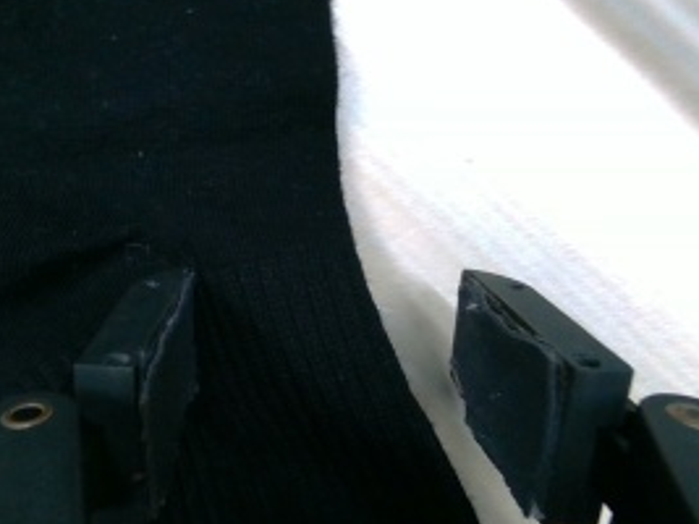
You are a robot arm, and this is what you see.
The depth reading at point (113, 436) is 65 millimeters.
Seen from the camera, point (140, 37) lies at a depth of 97 millimeters.
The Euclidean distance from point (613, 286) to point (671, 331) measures 14 millimeters.
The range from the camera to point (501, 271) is 119 millimeters.
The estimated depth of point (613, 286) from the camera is 120 millimeters.
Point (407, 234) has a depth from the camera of 119 millimeters.
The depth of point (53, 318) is 93 millimeters.
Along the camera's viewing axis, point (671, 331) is 120 millimeters out.
